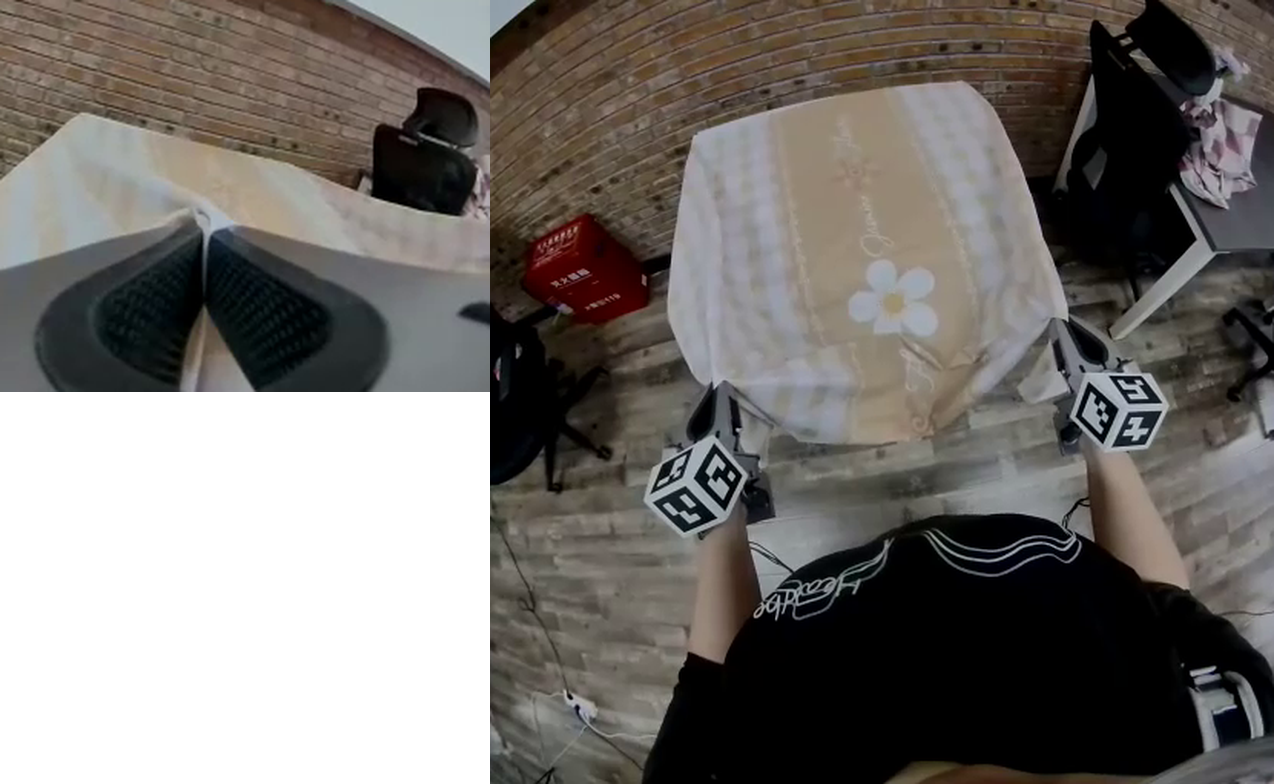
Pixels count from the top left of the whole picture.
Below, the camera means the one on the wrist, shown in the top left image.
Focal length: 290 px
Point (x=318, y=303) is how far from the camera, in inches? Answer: 2.9 in
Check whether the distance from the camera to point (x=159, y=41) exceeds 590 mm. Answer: Yes
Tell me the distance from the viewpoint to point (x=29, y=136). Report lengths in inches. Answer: 36.8 in
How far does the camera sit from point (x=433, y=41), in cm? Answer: 115.4 cm
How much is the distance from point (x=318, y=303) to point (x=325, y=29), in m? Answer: 1.291 m
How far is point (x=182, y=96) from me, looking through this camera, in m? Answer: 1.041 m
